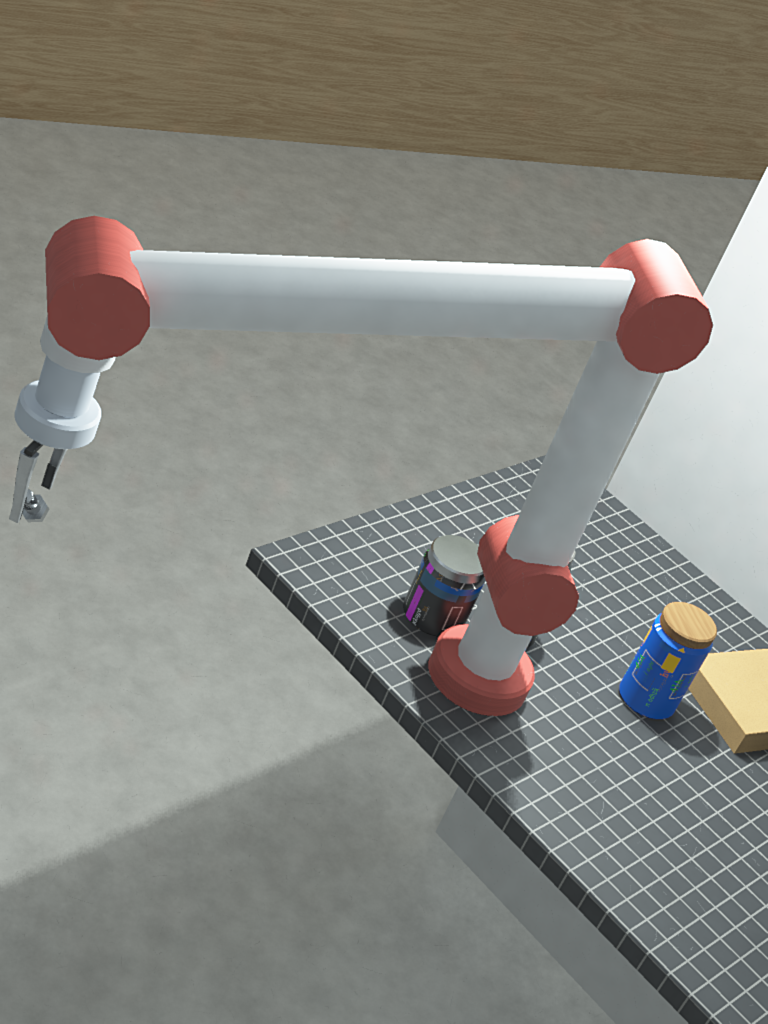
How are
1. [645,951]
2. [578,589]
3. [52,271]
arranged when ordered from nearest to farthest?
1. [52,271]
2. [645,951]
3. [578,589]

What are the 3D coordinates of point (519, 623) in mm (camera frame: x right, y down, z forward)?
(145, 119, 1811)

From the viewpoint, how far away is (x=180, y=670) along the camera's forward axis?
10.430 ft

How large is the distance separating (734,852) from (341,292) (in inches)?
30.40

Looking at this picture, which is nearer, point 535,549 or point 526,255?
point 535,549

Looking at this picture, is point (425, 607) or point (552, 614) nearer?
point (552, 614)

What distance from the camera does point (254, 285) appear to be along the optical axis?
4.959 ft

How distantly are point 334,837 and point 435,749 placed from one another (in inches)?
46.70

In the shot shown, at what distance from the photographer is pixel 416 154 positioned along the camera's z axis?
17.460 ft

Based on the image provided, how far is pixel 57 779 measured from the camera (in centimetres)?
287.8

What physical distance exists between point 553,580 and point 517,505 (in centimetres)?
46.0

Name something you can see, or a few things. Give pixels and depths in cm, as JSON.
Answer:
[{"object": "jar", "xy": [668, 660], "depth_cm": 191.6}]

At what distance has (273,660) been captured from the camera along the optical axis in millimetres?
3282

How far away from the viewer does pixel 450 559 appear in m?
1.920

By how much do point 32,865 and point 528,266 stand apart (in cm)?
155.1

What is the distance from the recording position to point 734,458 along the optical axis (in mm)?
2419

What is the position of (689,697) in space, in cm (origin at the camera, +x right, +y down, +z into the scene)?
(36.6, 22.2, 202.8)

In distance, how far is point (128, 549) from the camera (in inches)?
133.97
